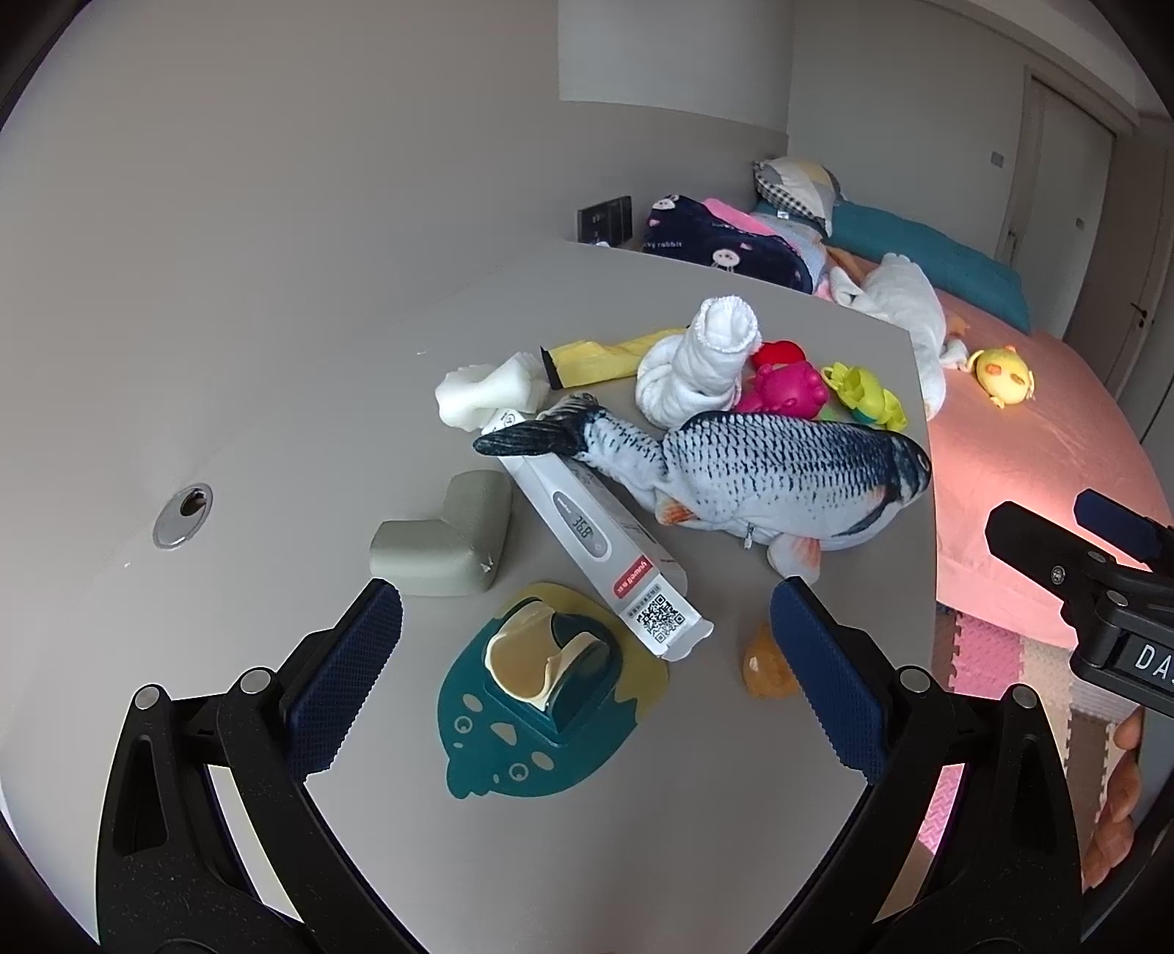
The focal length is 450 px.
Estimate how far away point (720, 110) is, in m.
0.981
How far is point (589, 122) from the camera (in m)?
0.531
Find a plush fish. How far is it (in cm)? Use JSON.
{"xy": [800, 488], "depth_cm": 19.7}
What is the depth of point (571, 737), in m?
0.159
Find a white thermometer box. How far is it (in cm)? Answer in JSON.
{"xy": [625, 564], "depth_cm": 18.7}
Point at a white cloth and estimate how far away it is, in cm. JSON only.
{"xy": [690, 372], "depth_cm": 23.4}
